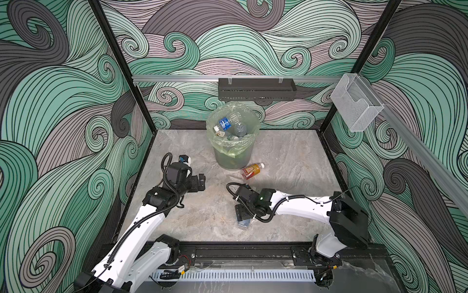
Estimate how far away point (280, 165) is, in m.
1.054
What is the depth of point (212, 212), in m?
0.875
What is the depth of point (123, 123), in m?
0.938
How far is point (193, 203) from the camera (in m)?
0.905
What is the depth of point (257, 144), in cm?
115.8
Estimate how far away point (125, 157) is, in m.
0.951
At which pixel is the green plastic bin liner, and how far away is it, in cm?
(250, 116), 94.4 cm
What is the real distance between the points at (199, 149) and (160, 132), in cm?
31.4
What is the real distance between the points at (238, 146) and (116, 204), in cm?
66.7
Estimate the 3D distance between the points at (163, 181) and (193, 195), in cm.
39.1
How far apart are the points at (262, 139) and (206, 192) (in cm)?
51.2
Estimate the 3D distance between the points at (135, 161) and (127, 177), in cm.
11.3
